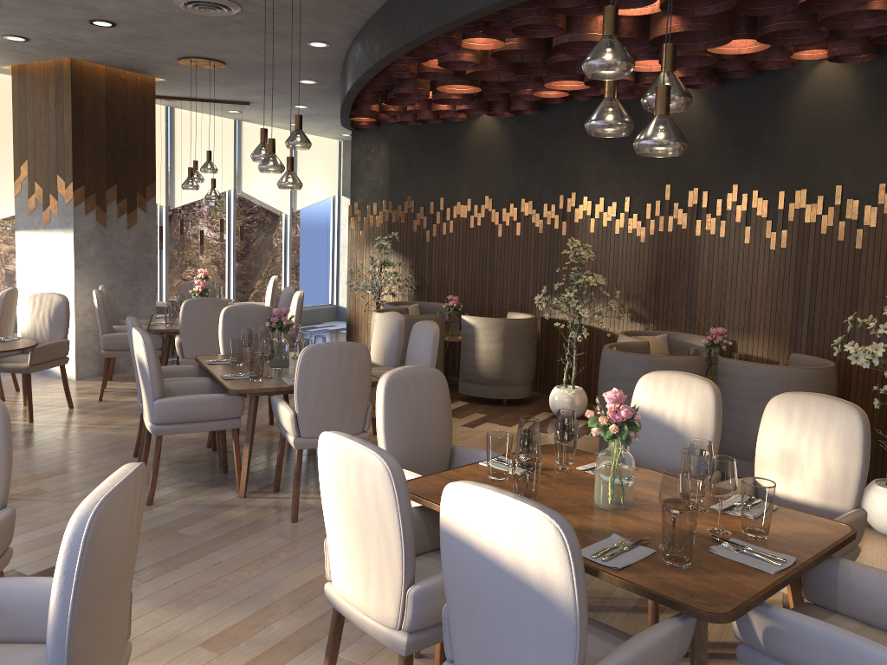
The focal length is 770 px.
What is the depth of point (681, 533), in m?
2.153
